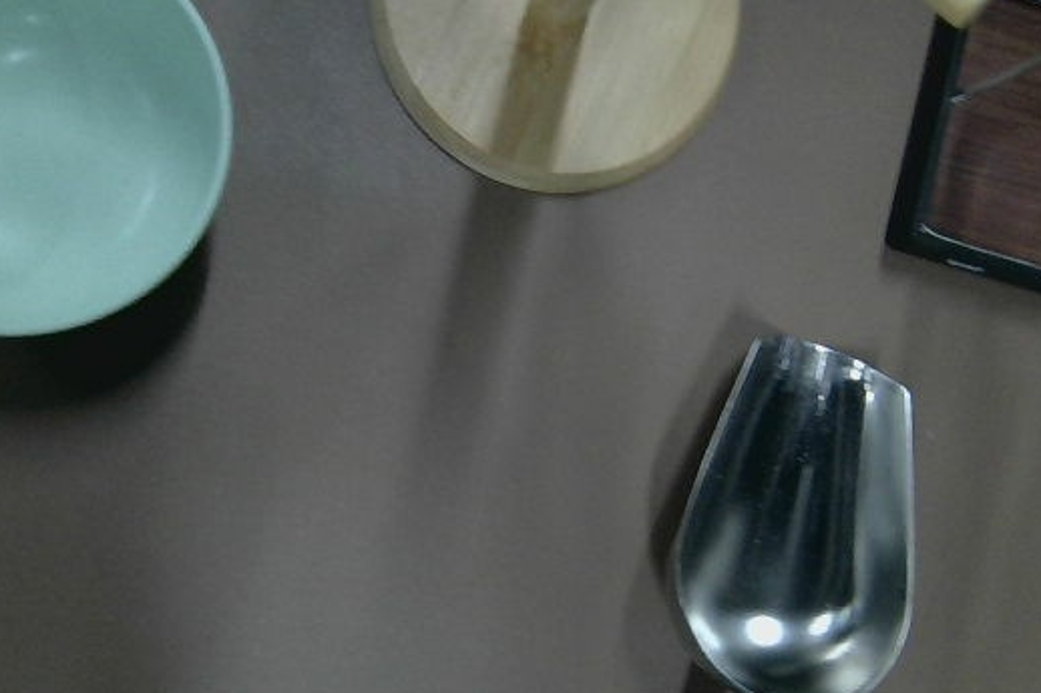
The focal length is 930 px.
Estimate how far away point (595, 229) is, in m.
0.37
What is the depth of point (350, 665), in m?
0.36
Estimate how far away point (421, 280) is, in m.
0.36
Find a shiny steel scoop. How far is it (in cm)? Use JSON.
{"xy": [794, 541], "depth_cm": 36.2}
